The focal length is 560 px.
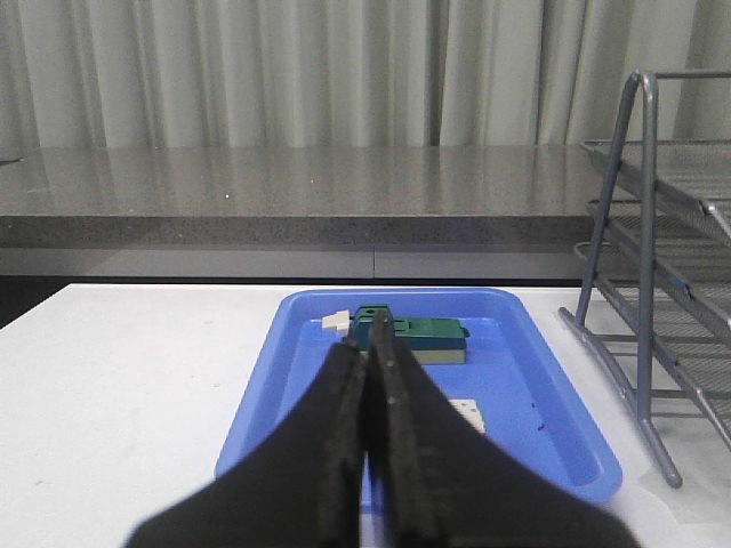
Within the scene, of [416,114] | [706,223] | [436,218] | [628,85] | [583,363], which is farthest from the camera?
[416,114]

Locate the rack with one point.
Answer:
(642, 287)

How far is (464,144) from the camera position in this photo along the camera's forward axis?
1.182 m

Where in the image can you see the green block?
(410, 333)

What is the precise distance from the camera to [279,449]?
77 mm

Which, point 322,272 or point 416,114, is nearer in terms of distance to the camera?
point 322,272

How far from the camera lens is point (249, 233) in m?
0.707

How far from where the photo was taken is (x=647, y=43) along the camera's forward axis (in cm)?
110.0

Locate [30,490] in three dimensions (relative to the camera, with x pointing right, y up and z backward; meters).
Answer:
(-0.234, -0.168, -0.393)

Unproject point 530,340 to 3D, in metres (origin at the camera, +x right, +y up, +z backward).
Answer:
(0.155, -0.087, -0.530)

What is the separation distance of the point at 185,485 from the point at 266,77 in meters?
0.925

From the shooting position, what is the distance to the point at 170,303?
27.39 inches

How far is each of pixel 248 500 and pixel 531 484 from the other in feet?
0.110

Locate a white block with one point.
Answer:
(467, 414)

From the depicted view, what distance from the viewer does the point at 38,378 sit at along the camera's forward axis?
1.742 feet

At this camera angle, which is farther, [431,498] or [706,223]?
[706,223]

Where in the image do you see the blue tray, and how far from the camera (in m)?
(275, 394), 0.481 m

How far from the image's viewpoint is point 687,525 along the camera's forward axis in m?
0.358

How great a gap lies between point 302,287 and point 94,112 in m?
0.750

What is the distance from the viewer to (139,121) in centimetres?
119.3
